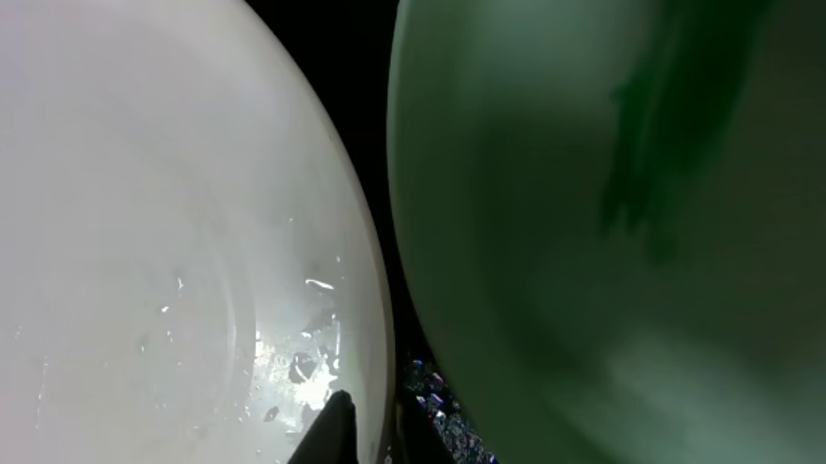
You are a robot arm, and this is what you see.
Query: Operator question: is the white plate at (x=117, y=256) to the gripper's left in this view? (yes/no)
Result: yes
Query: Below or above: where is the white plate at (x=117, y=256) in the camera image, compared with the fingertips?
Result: above
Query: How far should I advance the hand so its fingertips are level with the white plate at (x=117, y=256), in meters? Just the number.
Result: 0.029
